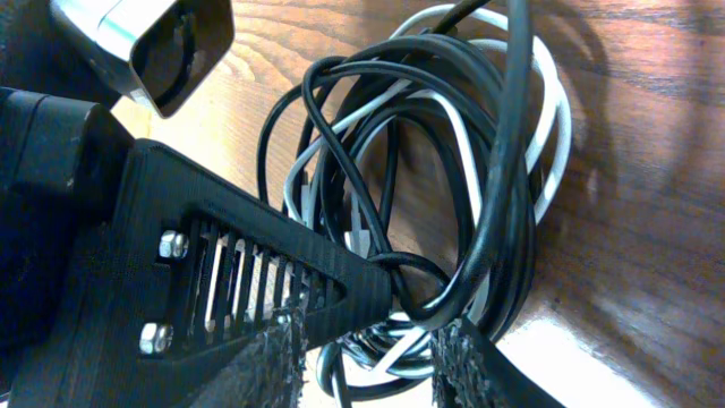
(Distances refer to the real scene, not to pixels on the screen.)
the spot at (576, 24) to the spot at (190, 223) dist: 115 millimetres
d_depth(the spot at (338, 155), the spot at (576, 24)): 34 millimetres
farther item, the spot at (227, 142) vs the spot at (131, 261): The spot at (227, 142)
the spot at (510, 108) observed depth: 84 millimetres
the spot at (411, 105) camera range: 137 millimetres
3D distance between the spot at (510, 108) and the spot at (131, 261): 92 millimetres
